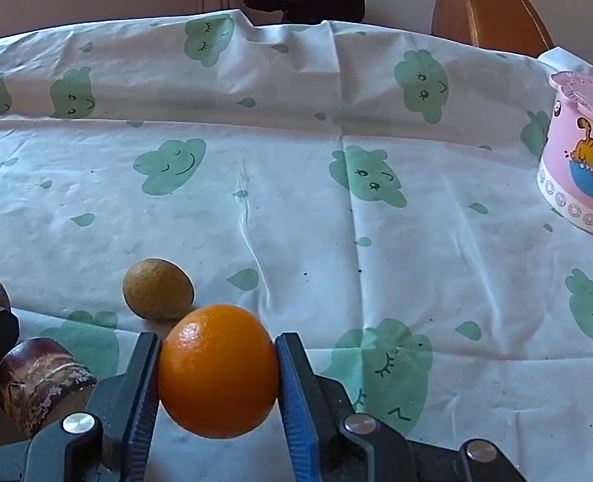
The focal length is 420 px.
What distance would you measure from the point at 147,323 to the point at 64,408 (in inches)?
2.45

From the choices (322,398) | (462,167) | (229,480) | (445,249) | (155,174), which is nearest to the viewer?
(322,398)

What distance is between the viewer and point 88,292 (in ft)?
0.554

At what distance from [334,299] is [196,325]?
82 millimetres

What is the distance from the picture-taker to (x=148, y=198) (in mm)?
223

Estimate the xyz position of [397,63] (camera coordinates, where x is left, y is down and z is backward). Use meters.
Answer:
(-0.085, -0.138, -0.300)

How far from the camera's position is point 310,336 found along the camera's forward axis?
163 mm

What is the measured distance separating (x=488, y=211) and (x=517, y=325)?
88 millimetres

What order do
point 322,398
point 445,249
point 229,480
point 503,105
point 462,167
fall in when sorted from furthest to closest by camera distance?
point 503,105
point 462,167
point 445,249
point 229,480
point 322,398

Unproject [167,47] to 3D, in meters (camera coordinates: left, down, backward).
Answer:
(0.100, -0.160, -0.300)

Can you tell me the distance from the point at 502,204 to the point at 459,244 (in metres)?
0.064

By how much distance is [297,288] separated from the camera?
18.1 centimetres

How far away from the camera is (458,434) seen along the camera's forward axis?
136 mm

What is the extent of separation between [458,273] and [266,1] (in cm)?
188.9

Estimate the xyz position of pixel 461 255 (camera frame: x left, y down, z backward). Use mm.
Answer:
(-88, 8, -208)

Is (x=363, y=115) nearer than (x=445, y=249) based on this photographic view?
No

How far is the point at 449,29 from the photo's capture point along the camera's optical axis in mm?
1291

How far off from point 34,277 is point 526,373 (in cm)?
23.4

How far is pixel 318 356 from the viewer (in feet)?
0.514

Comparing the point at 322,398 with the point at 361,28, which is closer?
the point at 322,398

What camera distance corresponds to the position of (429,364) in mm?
157

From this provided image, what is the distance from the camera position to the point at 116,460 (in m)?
0.064
